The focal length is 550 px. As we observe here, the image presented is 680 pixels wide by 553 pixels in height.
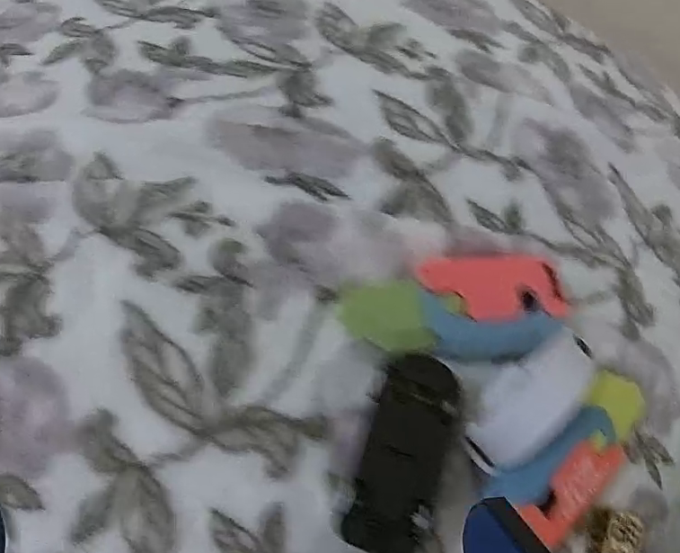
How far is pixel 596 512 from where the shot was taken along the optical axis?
0.214 meters

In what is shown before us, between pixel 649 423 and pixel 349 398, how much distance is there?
0.524 feet

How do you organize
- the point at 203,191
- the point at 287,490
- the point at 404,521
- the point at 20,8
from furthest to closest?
the point at 20,8 → the point at 203,191 → the point at 287,490 → the point at 404,521

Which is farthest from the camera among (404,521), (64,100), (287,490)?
(64,100)

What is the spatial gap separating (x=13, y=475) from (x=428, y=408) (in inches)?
6.33

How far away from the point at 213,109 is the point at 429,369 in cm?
17.4

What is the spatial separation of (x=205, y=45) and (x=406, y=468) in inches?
10.17

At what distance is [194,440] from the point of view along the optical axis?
0.646 ft

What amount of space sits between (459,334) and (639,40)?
1.210 feet

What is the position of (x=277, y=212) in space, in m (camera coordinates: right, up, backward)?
(-0.028, 0.029, -0.249)

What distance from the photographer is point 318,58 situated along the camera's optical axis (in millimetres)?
313

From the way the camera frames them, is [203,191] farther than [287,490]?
Yes

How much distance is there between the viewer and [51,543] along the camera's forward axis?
0.541 ft

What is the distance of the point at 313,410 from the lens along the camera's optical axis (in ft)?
0.698

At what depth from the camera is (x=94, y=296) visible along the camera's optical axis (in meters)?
0.215

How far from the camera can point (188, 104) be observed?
278mm

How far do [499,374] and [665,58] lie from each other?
36.5 cm

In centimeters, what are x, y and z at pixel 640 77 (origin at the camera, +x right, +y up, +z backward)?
(25.4, 16.7, -38.9)

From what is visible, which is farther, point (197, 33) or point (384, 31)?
point (384, 31)

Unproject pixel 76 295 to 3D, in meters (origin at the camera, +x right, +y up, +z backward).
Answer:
(-0.110, -0.006, -0.214)

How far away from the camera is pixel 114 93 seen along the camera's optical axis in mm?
274

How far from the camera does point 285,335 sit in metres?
0.225

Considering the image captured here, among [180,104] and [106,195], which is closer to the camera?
[106,195]
